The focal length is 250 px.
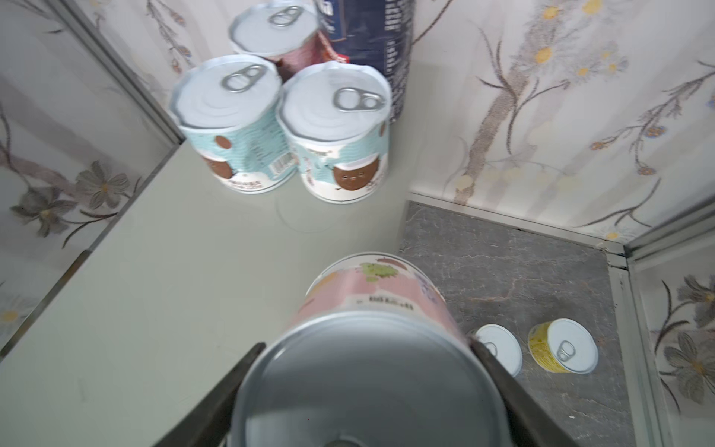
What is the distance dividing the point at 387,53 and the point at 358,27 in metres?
0.027

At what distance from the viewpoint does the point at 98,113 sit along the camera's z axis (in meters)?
0.570

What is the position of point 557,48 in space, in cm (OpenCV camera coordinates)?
(25.2, -20.7, 33.5)

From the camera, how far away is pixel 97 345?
0.155m

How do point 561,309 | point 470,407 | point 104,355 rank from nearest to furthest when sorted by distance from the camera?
point 470,407
point 104,355
point 561,309

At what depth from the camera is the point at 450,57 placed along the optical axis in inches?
15.04

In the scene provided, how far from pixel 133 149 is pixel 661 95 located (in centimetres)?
105.5

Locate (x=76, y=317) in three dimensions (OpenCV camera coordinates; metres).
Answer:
(-0.188, 0.063, 0.163)

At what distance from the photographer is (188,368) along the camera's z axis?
0.149 m

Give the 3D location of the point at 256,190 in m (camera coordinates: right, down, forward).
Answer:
(-0.089, -0.018, 0.203)

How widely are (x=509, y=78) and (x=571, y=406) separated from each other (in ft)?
1.670

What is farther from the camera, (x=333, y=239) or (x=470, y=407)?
(x=333, y=239)

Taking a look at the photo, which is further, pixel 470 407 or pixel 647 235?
pixel 647 235

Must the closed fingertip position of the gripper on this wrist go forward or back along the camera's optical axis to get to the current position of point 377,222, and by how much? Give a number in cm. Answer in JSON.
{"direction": "forward", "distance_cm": 9.7}

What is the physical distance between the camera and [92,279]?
0.573ft

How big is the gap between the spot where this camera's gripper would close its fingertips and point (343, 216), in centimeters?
11.3

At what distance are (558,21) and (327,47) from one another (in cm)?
31.6

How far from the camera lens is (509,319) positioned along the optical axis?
0.483 metres

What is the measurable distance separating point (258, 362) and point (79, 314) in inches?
7.31

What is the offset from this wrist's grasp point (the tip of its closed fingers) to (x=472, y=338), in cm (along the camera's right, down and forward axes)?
(19.3, 16.0, 36.6)

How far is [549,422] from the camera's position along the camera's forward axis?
60mm

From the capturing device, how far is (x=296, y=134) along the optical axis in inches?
6.10

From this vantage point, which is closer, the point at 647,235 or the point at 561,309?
the point at 561,309

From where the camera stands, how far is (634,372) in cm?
44.8

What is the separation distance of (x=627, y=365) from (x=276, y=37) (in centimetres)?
70.9

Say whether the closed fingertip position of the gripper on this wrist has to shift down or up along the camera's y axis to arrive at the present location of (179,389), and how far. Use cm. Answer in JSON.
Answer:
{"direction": "down", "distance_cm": 4.3}

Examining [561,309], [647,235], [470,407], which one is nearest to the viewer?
[470,407]
